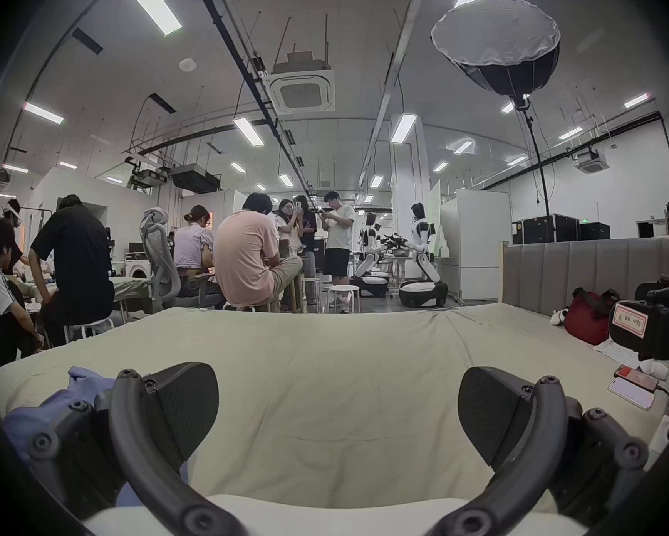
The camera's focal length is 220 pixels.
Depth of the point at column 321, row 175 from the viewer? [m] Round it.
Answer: approximately 7.8 m
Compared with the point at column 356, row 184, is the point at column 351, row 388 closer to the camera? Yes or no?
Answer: yes
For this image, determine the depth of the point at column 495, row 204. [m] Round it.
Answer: approximately 2.7 m
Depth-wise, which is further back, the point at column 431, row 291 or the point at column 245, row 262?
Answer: the point at column 431, row 291
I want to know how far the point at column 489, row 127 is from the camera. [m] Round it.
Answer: approximately 4.9 m
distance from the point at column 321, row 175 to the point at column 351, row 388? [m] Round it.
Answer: approximately 8.3 m
